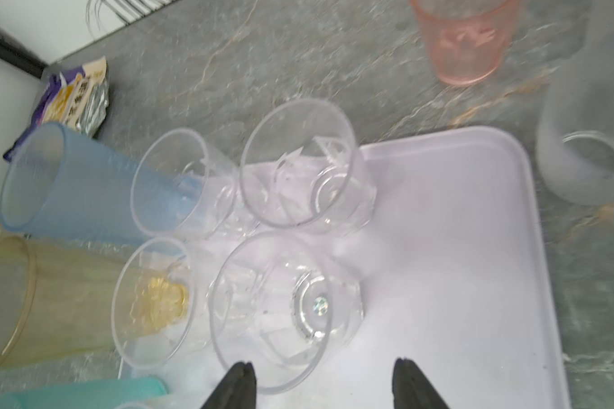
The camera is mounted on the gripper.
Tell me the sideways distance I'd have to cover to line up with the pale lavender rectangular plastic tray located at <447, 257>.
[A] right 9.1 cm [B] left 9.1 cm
[A] right 9.1 cm
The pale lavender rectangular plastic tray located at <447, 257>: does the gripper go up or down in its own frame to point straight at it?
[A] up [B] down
[B] down
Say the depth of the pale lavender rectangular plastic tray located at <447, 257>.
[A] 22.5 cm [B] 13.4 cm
[A] 22.5 cm
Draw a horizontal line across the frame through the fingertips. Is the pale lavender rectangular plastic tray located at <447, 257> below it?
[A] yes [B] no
[B] no
